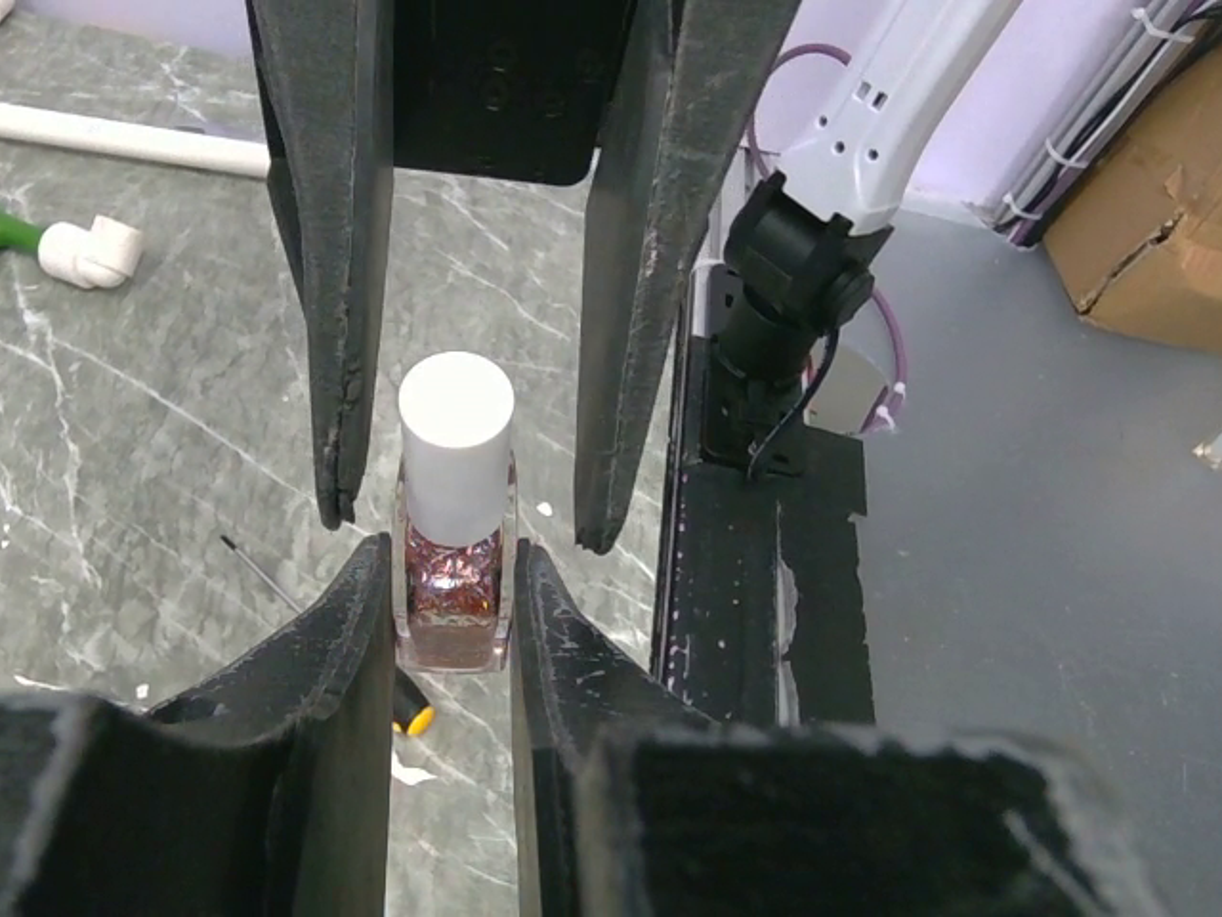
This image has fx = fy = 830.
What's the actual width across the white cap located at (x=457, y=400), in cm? 1.4 centimeters
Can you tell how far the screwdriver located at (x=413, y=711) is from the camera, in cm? 40.0 centimeters
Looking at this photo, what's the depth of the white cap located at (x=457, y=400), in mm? 109 millimeters
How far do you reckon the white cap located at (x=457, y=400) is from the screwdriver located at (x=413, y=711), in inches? 12.6 inches
